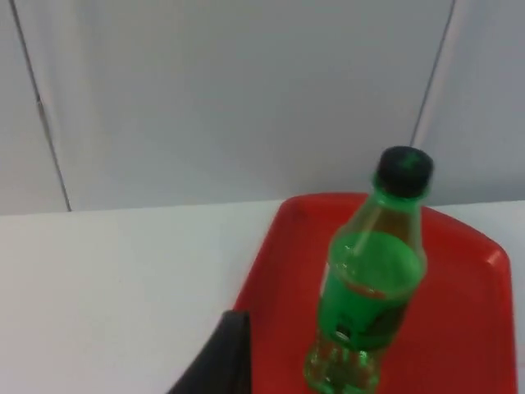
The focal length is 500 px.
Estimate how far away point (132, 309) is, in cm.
48.3
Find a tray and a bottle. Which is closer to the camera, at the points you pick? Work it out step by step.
Tray: at (453, 348), depth ≈ 46.8 cm
Bottle: at (376, 264), depth ≈ 30.9 cm
Depths: 30.9 < 46.8
Closer: bottle
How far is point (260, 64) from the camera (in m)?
0.481
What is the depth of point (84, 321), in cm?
47.0
